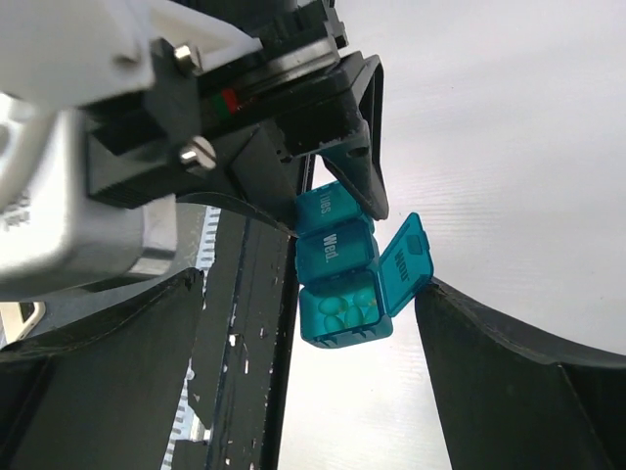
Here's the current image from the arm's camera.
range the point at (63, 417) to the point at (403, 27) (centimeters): 46.7
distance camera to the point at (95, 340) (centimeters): 8.2
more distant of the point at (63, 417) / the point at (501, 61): point at (501, 61)
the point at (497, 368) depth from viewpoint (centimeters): 8.0
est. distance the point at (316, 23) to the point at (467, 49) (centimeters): 34.9
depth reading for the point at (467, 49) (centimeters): 38.2
